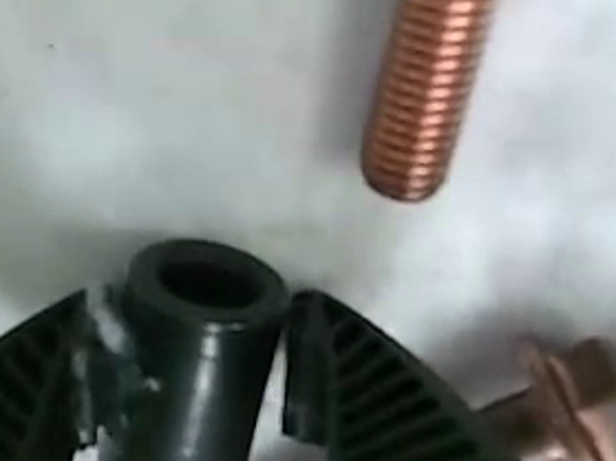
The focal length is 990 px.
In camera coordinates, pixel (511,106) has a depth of 0.11 m.
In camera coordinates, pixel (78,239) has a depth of 0.11 m.
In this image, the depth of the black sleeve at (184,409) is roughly 0.11 m.
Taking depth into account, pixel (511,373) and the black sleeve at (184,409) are 0.04 m apart.
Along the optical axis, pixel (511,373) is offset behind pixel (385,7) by 0.02 m.
